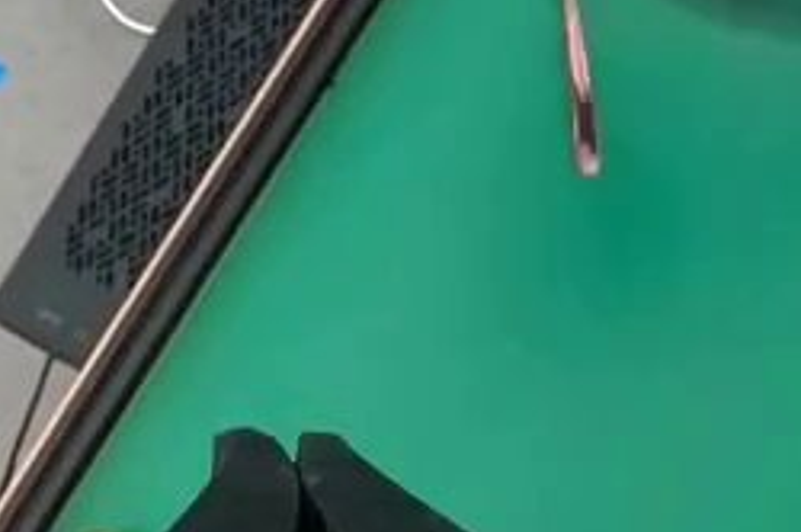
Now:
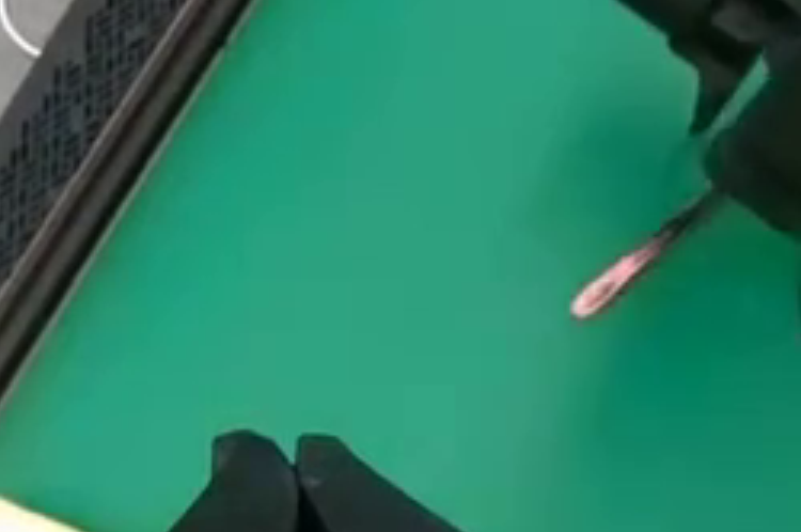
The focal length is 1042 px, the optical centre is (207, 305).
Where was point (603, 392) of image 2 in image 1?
[710, 453]
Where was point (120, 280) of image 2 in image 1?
[225, 321]
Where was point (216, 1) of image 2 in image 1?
[324, 39]
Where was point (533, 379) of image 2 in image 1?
[638, 437]
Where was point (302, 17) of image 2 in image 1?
[411, 55]
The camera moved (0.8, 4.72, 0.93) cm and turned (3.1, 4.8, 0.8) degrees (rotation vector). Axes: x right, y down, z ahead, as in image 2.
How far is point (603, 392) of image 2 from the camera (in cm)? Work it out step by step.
In image 1: (710, 453)
Lens distortion: small
With the camera's turn undone = (710, 453) rotated by (-3.1, -4.8, -0.8) degrees = (612, 498)
Disparity in y = 498 − 392 = 106 px
Pixels from centre = 498 − 305 = 193 px
Depth = (focal length × move down − pixels from centre × move ahead) ÷ disparity = (1042 × 4.72 − 193 × 0.93) ÷ 106 = (4918.24 − 179.49) ÷ 106 = 4738.75 ÷ 106 = 44.7 cm
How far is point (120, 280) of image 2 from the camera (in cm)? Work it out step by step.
In image 1: (225, 321)
Lens distortion: small
With the camera's turn undone = (225, 321) rotated by (-3.1, -4.8, -0.8) degrees = (138, 378)
Disparity in y = 378 − 280 = 98 px
Pixels from centre = 378 − 305 = 73 px
Depth = (focal length × move down − pixels from centre × move ahead) ÷ disparity = (1042 × 4.72 − 73 × 0.93) ÷ 98 = (4918.24 − 67.89) ÷ 98 = 4850.35 ÷ 98 = 49.5 cm
